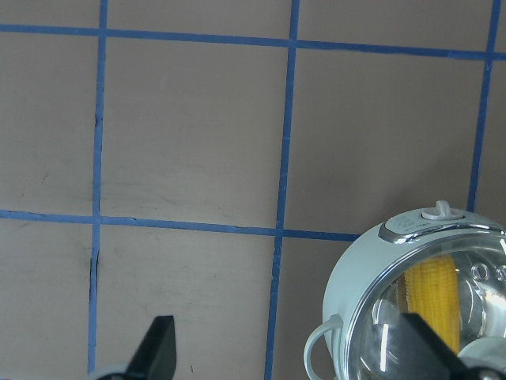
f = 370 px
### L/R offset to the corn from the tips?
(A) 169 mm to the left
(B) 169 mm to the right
(B)

